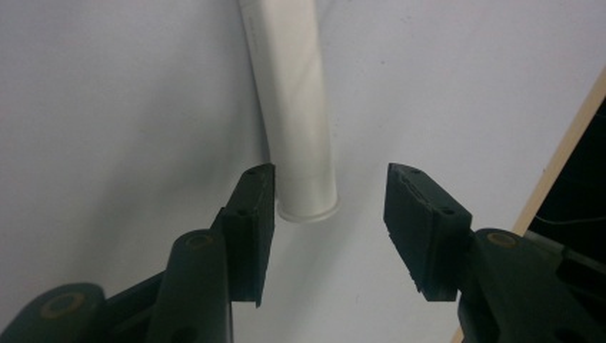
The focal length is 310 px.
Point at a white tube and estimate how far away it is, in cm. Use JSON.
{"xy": [280, 23], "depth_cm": 9.2}
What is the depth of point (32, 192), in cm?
9.1
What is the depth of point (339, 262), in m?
0.170
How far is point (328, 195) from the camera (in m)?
0.118
